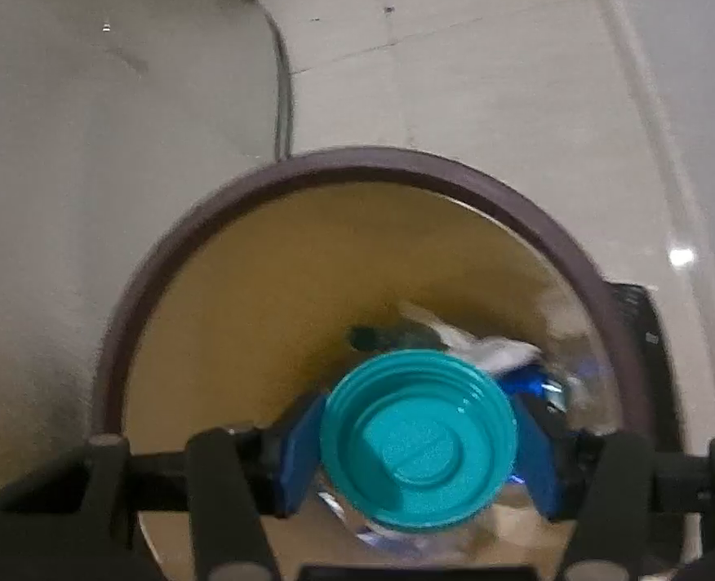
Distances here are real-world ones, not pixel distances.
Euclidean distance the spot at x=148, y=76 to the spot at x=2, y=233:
27 cm
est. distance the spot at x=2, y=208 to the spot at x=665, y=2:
63 cm
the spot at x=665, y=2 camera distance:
51 cm
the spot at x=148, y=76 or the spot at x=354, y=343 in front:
the spot at x=354, y=343
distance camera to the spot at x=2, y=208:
38 cm
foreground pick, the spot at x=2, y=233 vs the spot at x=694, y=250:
the spot at x=2, y=233
